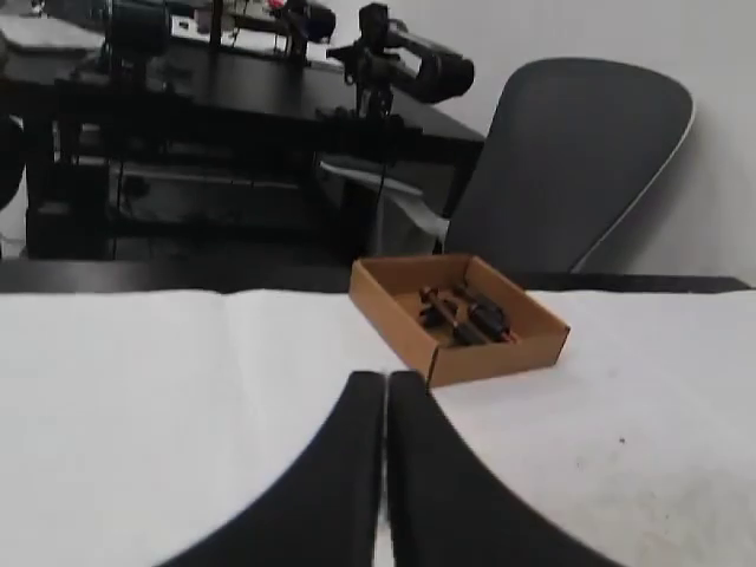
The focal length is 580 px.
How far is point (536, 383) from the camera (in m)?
0.51
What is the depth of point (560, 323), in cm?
53.7
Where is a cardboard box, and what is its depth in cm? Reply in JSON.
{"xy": [434, 351], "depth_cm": 45.6}
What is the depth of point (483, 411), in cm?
45.8
